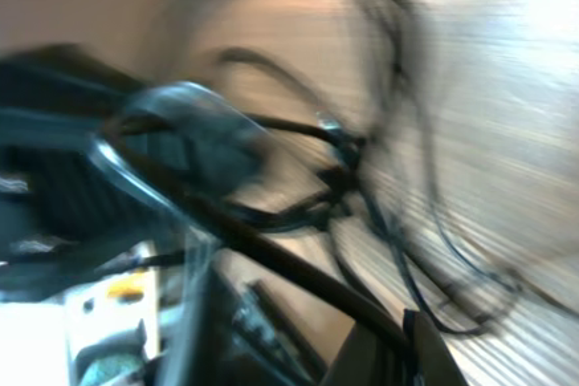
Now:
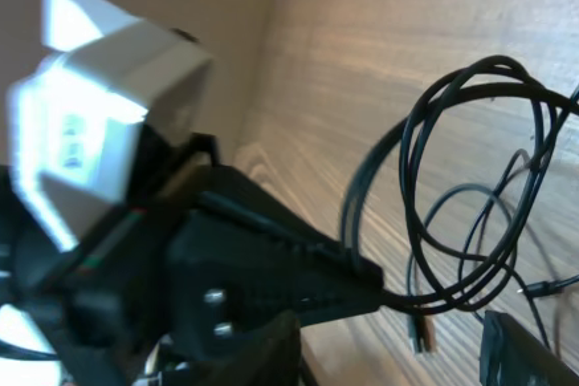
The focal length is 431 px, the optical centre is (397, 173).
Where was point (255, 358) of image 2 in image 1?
on the gripper
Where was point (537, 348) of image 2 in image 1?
on the gripper
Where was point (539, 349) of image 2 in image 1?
on the gripper
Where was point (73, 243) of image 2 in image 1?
out of view
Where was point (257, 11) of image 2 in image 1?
out of view
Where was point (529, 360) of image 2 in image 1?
on the gripper
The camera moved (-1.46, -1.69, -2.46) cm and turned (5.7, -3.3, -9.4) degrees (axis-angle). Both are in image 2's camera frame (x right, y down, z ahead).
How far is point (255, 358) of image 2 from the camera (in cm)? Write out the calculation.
In image 1: it moves with the camera, so can't triangulate
Depth by eye ≈ 6.9 cm
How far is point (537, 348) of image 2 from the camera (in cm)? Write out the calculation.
In image 1: it moves with the camera, so can't triangulate
Depth by eye ≈ 7.4 cm
